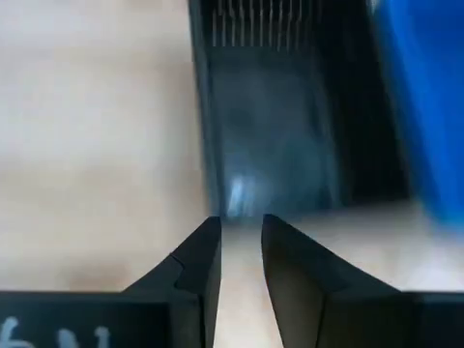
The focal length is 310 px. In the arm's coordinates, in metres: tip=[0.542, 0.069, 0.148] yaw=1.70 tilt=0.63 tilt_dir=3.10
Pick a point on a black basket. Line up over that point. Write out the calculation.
Black basket: pixel (302, 151)
Where the gripper would land: (207, 243)
Gap right in the image ≈ 0.068 m
Gap up in the image ≈ 0.065 m
Image right, in the arm's axes = (cos(yaw), sin(yaw)) = (cos(1.70), sin(1.70)) = (-0.129, 0.992)
Image up, in the arm's axes = (-sin(yaw), cos(yaw)) = (-0.992, -0.129)
Move = gap right × image right + gap up × image up = 0.068 × (-0.129, 0.992) + 0.065 × (-0.992, -0.129) = (-0.073, 0.059) m
Target = tip + move = (0.542, 0.069) + (-0.073, 0.059) = (0.469, 0.128) m
Length of the move = √((-0.073)² + 0.059²) = 0.094 m
Lined up before the move (within 0.02 m)? 0.094 ≥ 0.02, so no
